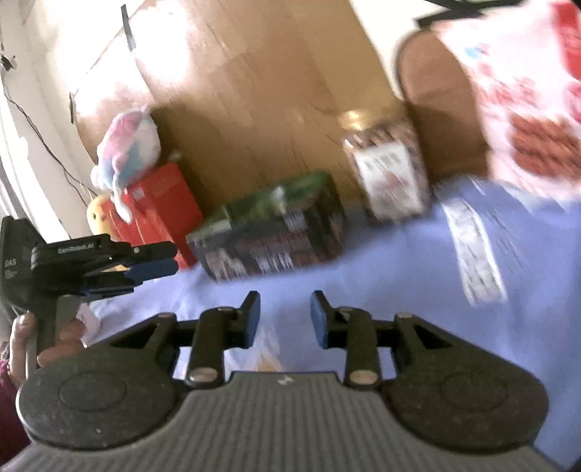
Point to a plush toy.
<126, 145>

Where in the image do you see the nut jar, and how far from the camera (in m)?
<388, 174>, 0.302 m

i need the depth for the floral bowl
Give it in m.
floral bowl not found

Locate a red box with one point.
<159, 214>

